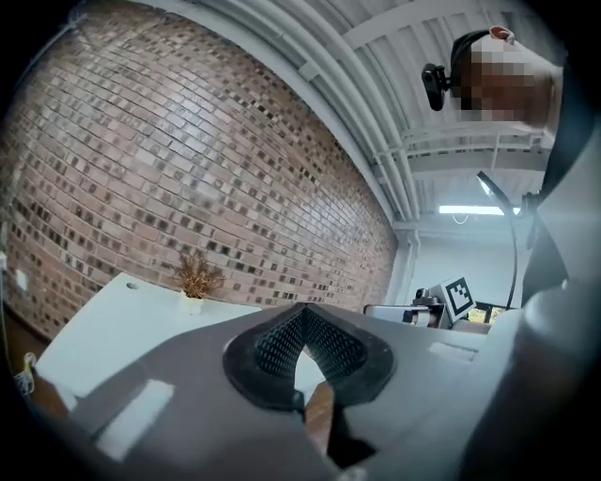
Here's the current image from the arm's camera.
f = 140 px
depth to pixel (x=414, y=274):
94.1 inches
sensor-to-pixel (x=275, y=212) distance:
35.1 inches
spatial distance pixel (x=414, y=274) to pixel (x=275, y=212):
118.9 inches
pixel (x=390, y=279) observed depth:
112.3 inches
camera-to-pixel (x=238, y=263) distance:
30.1 inches
